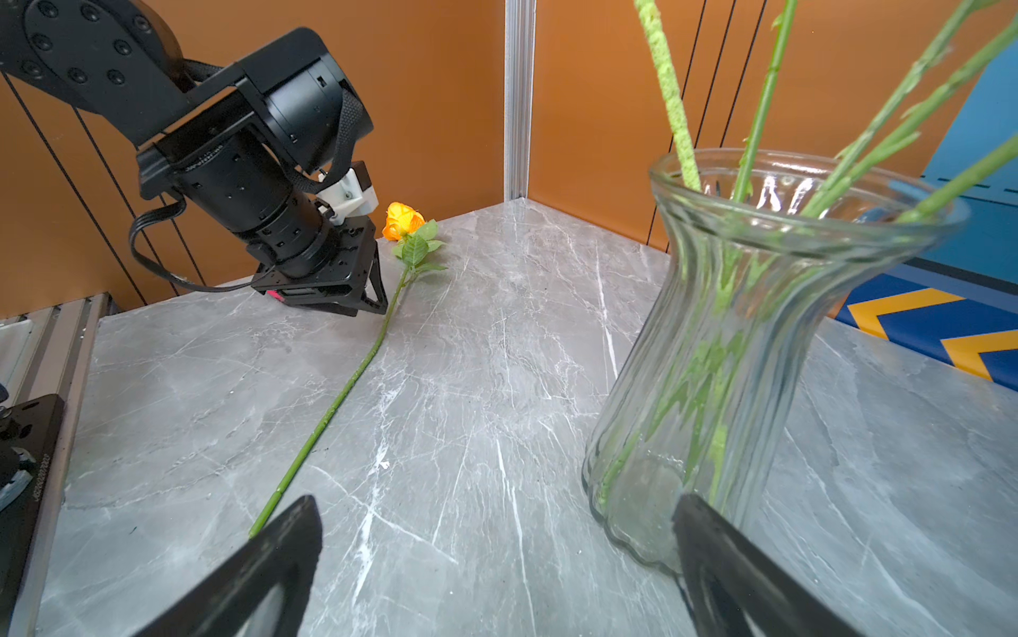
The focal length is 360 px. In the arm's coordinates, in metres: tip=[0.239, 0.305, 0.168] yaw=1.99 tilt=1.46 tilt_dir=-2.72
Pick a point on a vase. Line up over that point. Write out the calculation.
Vase: pixel (765, 266)
Spot straight below the gripper: below the picture
Offset right in the picture ≈ 0.093 m
Offset up in the picture ≈ 0.056 m
Picture right, in the arm's axes = (cos(yaw), sin(yaw)) = (cos(1.99), sin(1.99)) = (-0.407, 0.913)
Picture up, in the arm's axes = (-sin(yaw), cos(yaw)) = (-0.913, -0.407)
Move = offset right × picture right + offset up × picture up = 0.093 × (-0.407, 0.913) + 0.056 × (-0.913, -0.407) = (-0.089, 0.062) m
Goal = tip + move = (0.239, 0.305) + (-0.089, 0.062) = (0.150, 0.367) m
Length of the move = √((-0.089)² + 0.062²) = 0.108 m
Lined up before the move (within 0.02 m)? 0.108 ≥ 0.02, so no
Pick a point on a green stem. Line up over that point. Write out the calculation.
Green stem: pixel (323, 423)
Spot straight below the gripper: below the picture
Offset right in the picture ≈ -0.148 m
Offset up in the picture ≈ 0.160 m
Picture right, in the arm's axes = (cos(yaw), sin(yaw)) = (cos(1.99), sin(1.99)) = (-0.407, 0.913)
Picture up, in the arm's axes = (-sin(yaw), cos(yaw)) = (-0.913, -0.407)
Move = offset right × picture right + offset up × picture up = -0.148 × (-0.407, 0.913) + 0.160 × (-0.913, -0.407) = (-0.086, -0.200) m
Goal = tip + move = (0.239, 0.305) + (-0.086, -0.200) = (0.153, 0.105) m
Length of the move = √((-0.086)² + (-0.200)²) = 0.218 m
Lined up before the move (within 0.02 m)? 0.218 ≥ 0.02, so no
